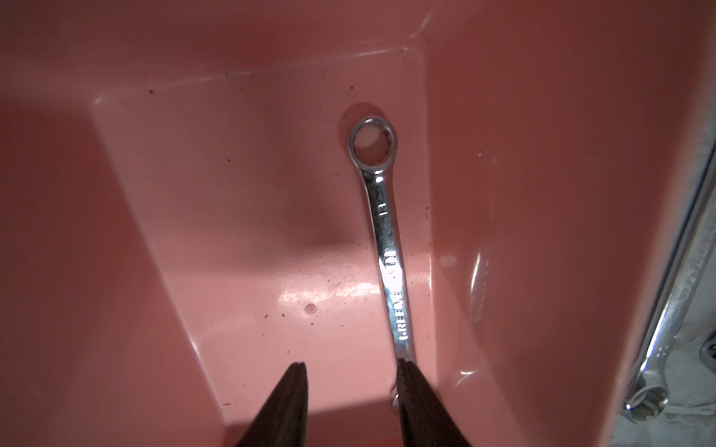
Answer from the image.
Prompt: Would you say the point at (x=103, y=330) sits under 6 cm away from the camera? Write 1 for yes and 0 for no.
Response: 0

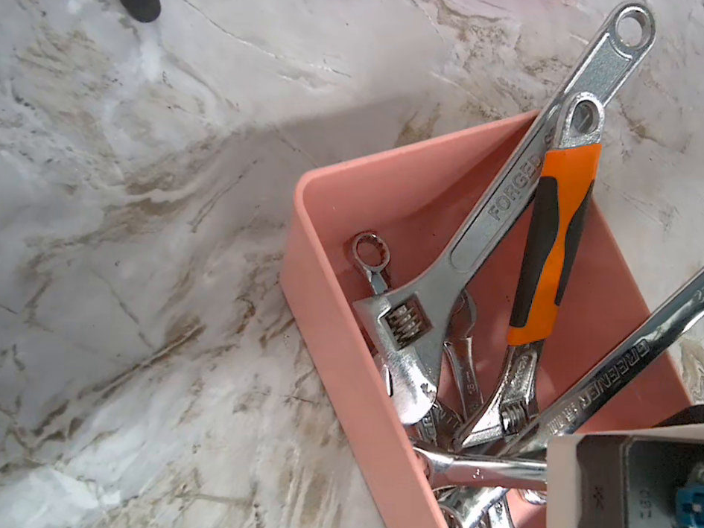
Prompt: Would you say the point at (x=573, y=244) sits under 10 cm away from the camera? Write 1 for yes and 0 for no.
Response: 0

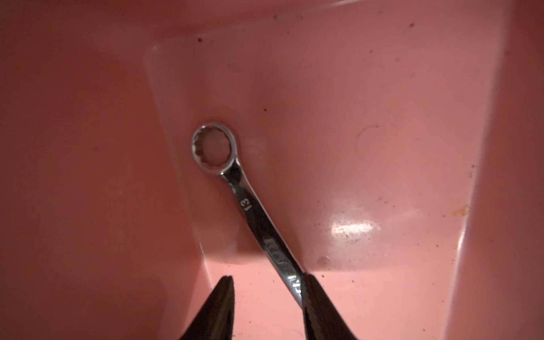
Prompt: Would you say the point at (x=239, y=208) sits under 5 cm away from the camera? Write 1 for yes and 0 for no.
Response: 0

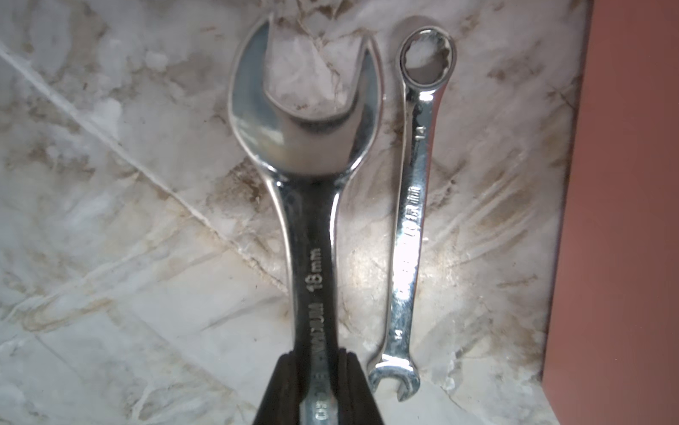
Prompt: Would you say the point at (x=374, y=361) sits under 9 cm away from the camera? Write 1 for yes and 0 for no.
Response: 0

